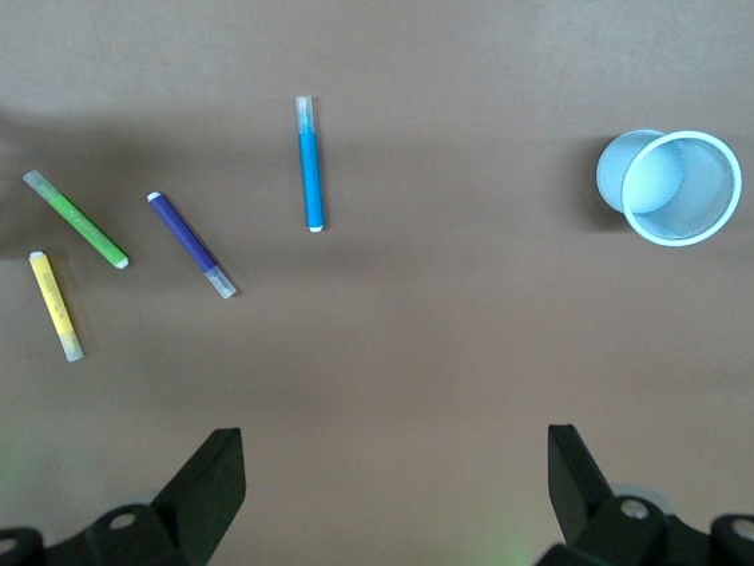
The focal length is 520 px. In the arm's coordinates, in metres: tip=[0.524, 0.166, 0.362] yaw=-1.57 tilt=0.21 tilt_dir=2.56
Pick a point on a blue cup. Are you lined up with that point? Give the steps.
Blue cup: pixel (670, 186)
Where the gripper would land: (458, 202)
Error right in the image ≈ 0.199 m
Error up in the image ≈ 0.019 m
Image right, in the arm's axes = (cos(yaw), sin(yaw)) = (cos(-1.57), sin(-1.57)) = (0.001, -1.000)
Image up, in the arm's axes = (-sin(yaw), cos(yaw)) = (1.000, 0.001)
Move = error right × image right + error up × image up = 0.199 × (0.001, -1.000) + 0.019 × (1.000, 0.001) = (0.019, -0.199) m
New position = tip + move = (0.524, 0.166) + (0.019, -0.199) = (0.543, -0.033) m
Distance to move = √(0.019² + (-0.199)²) = 0.200 m
Lined up (within 0.02 m)? 0.200 ≥ 0.02, so no
